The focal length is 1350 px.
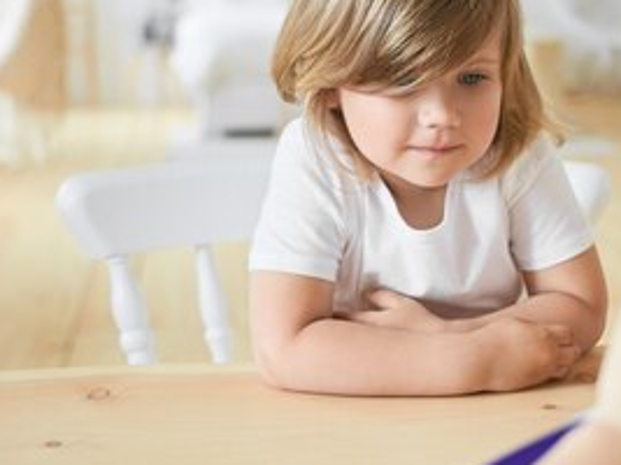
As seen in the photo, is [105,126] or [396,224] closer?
[396,224]

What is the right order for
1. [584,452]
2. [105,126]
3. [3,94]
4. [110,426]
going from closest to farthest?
[584,452] < [110,426] < [3,94] < [105,126]

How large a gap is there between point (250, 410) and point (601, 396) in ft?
1.49

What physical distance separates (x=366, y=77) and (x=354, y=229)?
0.46 ft

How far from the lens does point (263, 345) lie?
37.0 inches

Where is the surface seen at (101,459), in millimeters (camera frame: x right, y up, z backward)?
(-123, -133, -808)

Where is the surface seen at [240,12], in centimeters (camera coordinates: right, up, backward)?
(-31, 99, -608)

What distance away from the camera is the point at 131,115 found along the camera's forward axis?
7104 mm

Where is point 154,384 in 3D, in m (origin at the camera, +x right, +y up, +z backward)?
(-0.11, -0.10, -0.94)

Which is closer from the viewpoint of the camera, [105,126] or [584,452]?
[584,452]

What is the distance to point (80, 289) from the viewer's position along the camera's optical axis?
370cm

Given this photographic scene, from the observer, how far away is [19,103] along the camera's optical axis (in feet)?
17.0

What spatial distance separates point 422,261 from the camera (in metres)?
1.07

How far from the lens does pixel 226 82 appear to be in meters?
5.85

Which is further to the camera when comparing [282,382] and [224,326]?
[224,326]

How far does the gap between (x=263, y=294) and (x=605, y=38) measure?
646 cm

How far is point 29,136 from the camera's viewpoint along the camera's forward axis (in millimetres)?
5328

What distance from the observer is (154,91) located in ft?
24.4

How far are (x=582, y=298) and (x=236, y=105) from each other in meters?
4.92

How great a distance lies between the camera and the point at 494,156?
1093 millimetres

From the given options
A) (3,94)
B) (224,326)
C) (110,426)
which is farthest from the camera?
(3,94)

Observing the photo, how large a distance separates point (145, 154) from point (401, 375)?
16.6 feet

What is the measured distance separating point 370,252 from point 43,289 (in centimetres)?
275
